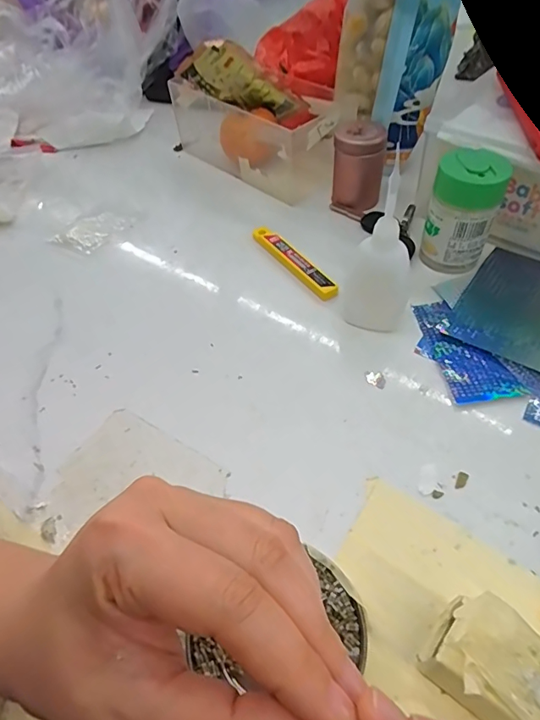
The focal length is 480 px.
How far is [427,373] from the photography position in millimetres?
320

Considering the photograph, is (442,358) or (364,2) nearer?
(442,358)

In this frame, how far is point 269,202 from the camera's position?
0.467m

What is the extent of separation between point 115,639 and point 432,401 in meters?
0.230

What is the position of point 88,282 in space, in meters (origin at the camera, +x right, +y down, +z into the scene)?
(-0.150, -0.064, 0.395)

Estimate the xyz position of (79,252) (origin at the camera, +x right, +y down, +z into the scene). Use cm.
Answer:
(-16.6, -9.4, 41.4)

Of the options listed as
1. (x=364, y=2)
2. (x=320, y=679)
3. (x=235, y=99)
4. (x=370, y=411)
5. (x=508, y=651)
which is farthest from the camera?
(x=235, y=99)

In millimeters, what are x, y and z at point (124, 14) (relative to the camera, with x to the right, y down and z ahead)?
(-150, -356, 492)

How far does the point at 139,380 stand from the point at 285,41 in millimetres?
405

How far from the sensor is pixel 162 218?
1.482 feet

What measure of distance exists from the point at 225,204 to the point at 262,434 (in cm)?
26.4

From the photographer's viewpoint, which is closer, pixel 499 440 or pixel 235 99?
pixel 499 440

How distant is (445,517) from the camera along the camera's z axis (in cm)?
25.6

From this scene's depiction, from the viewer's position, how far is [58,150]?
21.29 inches

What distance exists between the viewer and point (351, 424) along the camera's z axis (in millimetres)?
298

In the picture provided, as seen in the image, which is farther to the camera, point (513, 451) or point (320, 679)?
point (513, 451)

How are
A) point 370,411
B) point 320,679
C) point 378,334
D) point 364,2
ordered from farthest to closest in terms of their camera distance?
point 364,2 > point 378,334 > point 370,411 > point 320,679

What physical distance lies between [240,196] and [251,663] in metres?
0.426

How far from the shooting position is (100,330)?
1.172ft

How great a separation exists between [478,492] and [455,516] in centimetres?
2.0

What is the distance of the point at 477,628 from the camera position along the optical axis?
18.9 cm

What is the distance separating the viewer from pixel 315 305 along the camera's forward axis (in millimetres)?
368
